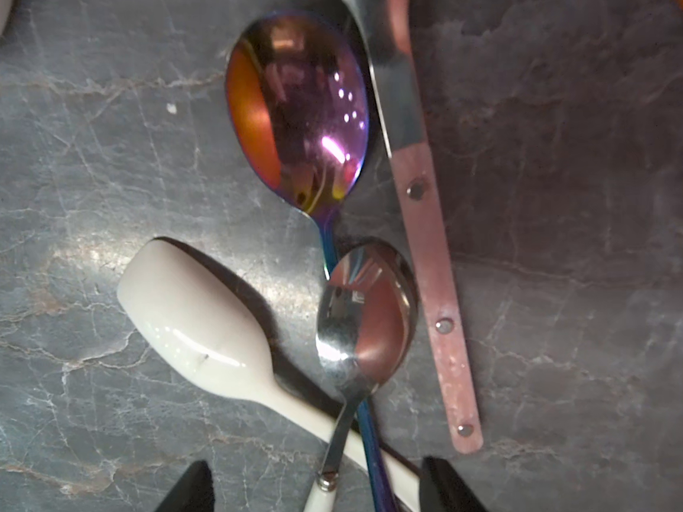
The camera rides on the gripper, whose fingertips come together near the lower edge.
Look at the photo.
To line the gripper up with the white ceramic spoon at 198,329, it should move 41 mm left and 8 mm up.
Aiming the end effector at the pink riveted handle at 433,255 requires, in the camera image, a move up.
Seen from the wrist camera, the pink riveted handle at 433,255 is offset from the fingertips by 36 mm right.
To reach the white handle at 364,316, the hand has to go right.
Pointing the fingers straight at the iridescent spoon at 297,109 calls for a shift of 6 mm left and 74 mm up.
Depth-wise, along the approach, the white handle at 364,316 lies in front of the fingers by 55 mm.
